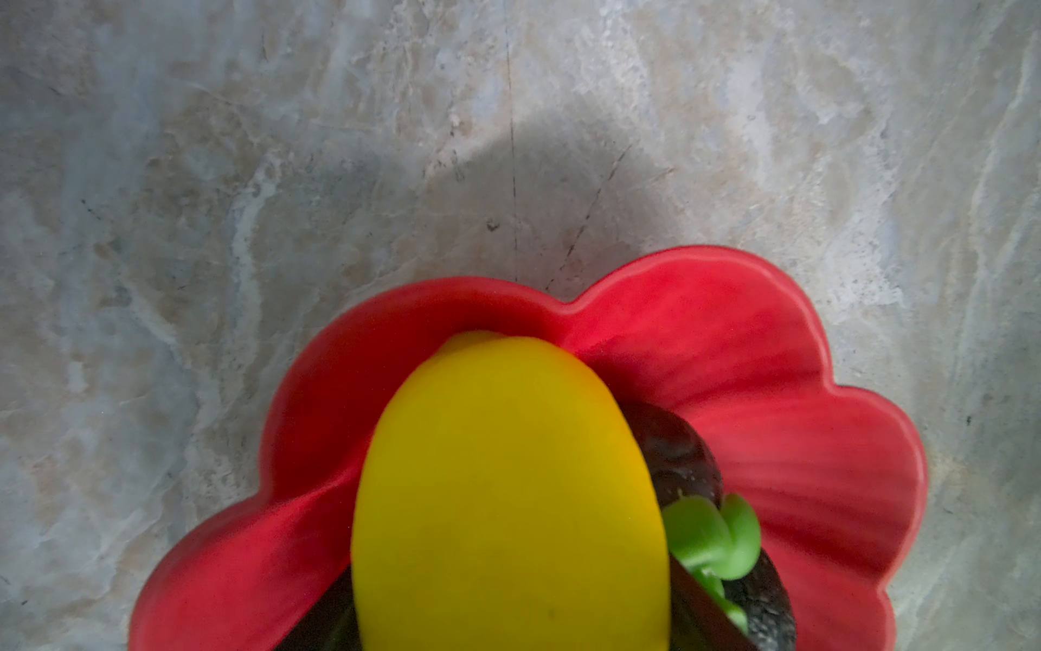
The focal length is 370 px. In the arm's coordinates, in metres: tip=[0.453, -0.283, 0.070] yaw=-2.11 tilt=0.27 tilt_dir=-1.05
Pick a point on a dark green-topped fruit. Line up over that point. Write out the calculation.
Dark green-topped fruit: at (678, 455)
Spot straight below the gripper: (490, 430)
Gap right in the image ≈ 0.055 m
Gap up in the image ≈ 0.011 m (measured parallel to the ground, though from here the point appears below the landing spot)
Image right, in the arm's axes = (cos(yaw), sin(yaw)) = (cos(-2.11), sin(-2.11)) = (-0.513, -0.858)
Image up, in the arm's axes = (-sin(yaw), cos(yaw)) = (0.858, -0.513)
Move = gap right × image right + gap up × image up = 0.055 × (-0.513, -0.858) + 0.011 × (0.858, -0.513) = (-0.019, -0.053) m
Goal = tip + move = (0.453, -0.283) + (-0.019, -0.053) = (0.434, -0.336) m
Distance to move = √((-0.019)² + (-0.053)²) = 0.056 m
Lined up before moving (within 0.02 m)? 0.056 ≥ 0.02, so no
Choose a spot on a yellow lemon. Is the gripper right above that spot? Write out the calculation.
Yellow lemon: at (507, 546)
Spot straight below the gripper: (490, 430)
Gap right in the image ≈ -0.004 m
Gap up in the image ≈ 0.023 m (measured parallel to the ground, though from here the point appears below the landing spot)
Image right, in the arm's axes = (cos(yaw), sin(yaw)) = (cos(-2.11), sin(-2.11)) = (-0.513, -0.858)
Image up, in the arm's axes = (-sin(yaw), cos(yaw)) = (0.858, -0.513)
Move = gap right × image right + gap up × image up = -0.004 × (-0.513, -0.858) + 0.023 × (0.858, -0.513) = (0.022, -0.008) m
Goal = tip + move = (0.453, -0.283) + (0.022, -0.008) = (0.475, -0.291) m
Distance to move = √(0.022² + (-0.008)²) = 0.023 m
Lined up (within 0.02 m)? 0.023 ≥ 0.02, so no
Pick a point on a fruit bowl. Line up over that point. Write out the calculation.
Fruit bowl: at (699, 331)
Spot straight below the gripper: (490, 430)
Gap right in the image ≈ 0.064 m
Gap up in the image ≈ 0.047 m
Image right, in the arm's axes = (cos(yaw), sin(yaw)) = (cos(-2.11), sin(-2.11)) = (-0.513, -0.858)
Image up, in the arm's axes = (-sin(yaw), cos(yaw)) = (0.858, -0.513)
Move = gap right × image right + gap up × image up = 0.064 × (-0.513, -0.858) + 0.047 × (0.858, -0.513) = (0.007, -0.079) m
Goal = tip + move = (0.453, -0.283) + (0.007, -0.079) = (0.460, -0.362) m
Distance to move = √(0.007² + (-0.079)²) = 0.079 m
Lined up before moving (within 0.02 m)? 0.079 ≥ 0.02, so no
